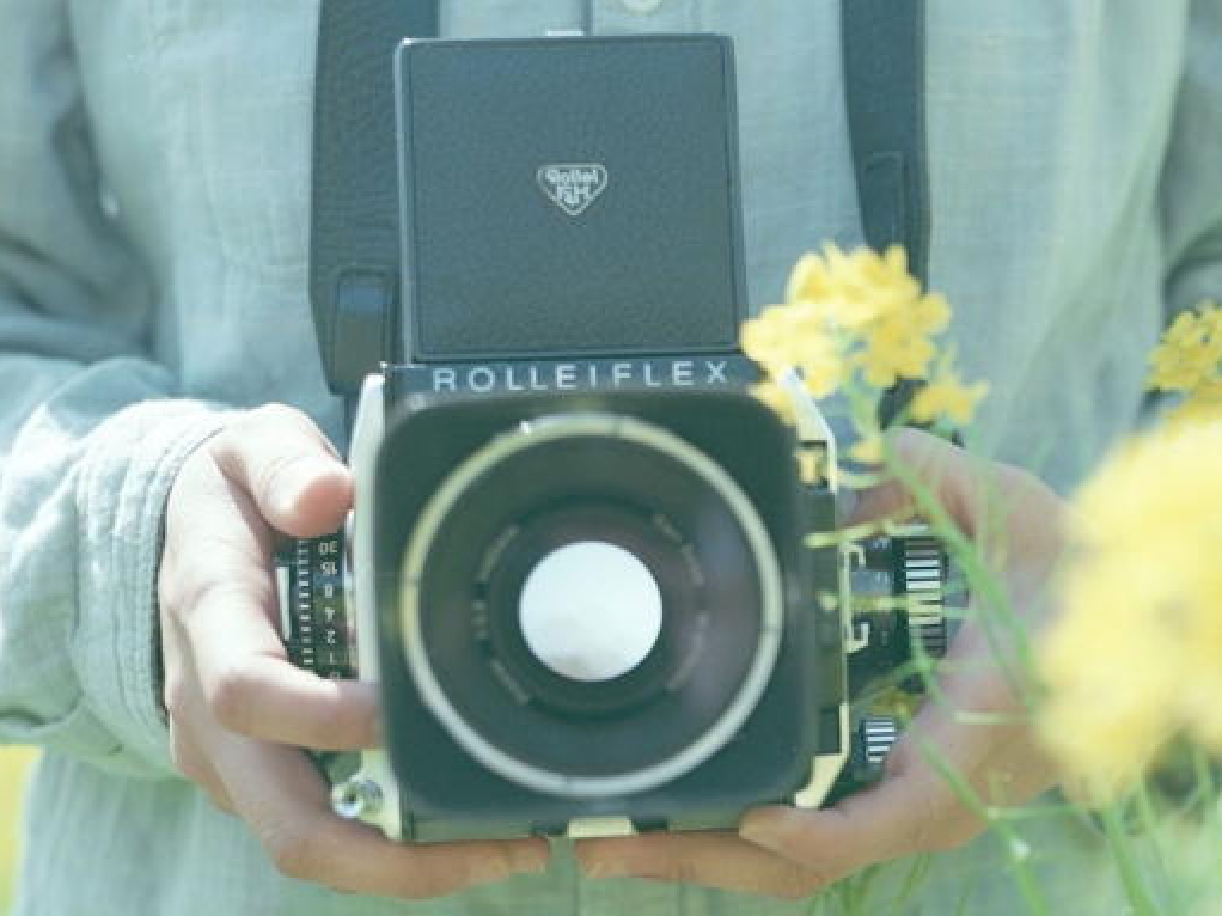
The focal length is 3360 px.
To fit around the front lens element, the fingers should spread 3 centimeters.
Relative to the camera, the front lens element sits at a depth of 76 centimeters.
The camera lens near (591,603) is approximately 9 centimeters in width.
